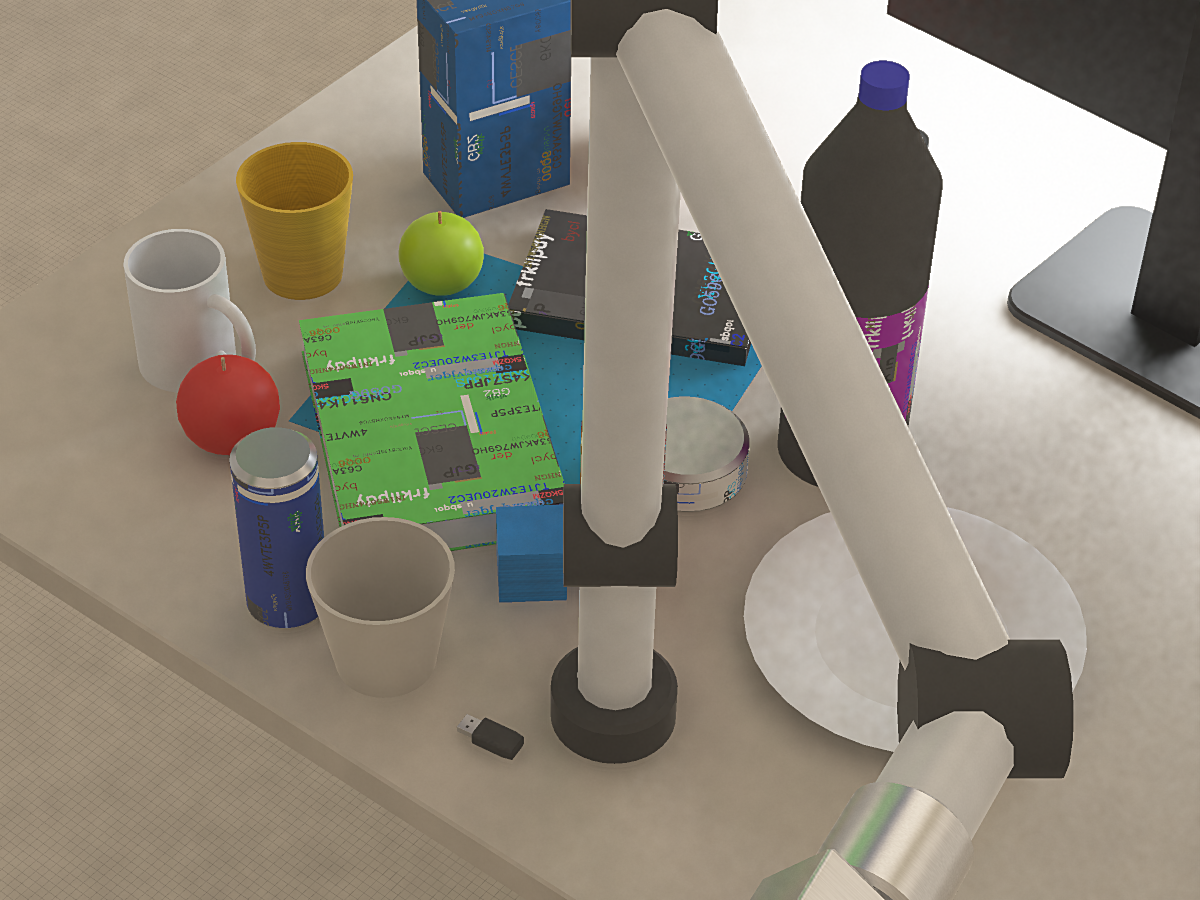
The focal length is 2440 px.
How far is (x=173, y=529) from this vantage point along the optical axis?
5.305 feet

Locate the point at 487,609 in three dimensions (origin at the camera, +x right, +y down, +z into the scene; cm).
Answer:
(-7.3, 10.3, 157.0)

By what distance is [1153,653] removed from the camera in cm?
155.3

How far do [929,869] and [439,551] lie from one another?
24.07 inches

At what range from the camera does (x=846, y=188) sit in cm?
149.4

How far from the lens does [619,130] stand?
1.127m

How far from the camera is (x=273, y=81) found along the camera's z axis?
3225 mm

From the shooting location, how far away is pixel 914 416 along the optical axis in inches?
67.34

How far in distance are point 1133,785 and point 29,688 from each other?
1.331m

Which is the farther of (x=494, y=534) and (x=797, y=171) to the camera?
(x=797, y=171)

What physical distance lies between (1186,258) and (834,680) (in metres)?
0.431

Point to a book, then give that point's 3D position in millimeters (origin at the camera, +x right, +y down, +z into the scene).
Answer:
[430,416], at (-115, -23, 1657)

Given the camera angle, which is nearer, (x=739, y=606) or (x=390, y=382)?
(x=739, y=606)

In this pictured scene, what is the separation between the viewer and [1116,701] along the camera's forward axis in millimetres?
1523

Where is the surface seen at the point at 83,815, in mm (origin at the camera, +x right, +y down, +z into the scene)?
(-497, 352, 2342)

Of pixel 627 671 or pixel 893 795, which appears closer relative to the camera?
pixel 893 795

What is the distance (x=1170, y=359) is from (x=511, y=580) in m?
0.522

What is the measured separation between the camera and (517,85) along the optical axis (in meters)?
1.805
